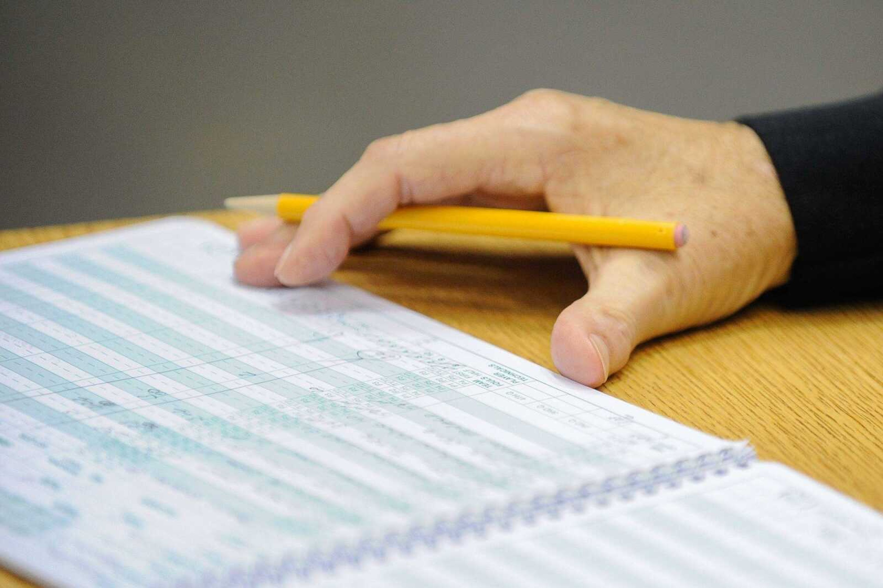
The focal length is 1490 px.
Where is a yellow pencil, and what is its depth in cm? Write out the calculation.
Position in the image: (496, 222)
Opposite edges: (224, 200), (687, 236)
Size in pixels = sqrt((687 - 224)**2 + (236 - 200)**2) = 464 px
Real size ~ 14.5 cm
Distance from the camera = focal length * real size / size in pixels = 1490 * 14.5 / 464 = 46.6 cm
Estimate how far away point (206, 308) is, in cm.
45.9
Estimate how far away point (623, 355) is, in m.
0.421
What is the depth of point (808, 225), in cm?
46.6
